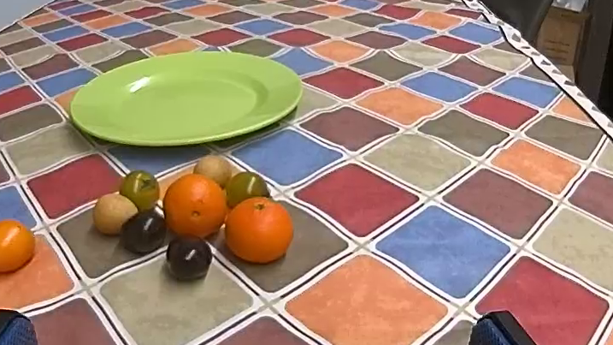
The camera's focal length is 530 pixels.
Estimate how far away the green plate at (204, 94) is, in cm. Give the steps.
Real size ≈ 21.8 cm
Opposite edges: (71, 114), (300, 83)
Size in pixels = √((300 - 71)² + (114 - 83)²) = 231 px
Depth = focal length × real size / size in pixels = 530 × 21.8 / 231 = 50.0 cm
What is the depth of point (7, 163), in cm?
42.6
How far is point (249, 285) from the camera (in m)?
0.29
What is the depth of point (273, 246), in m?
0.30
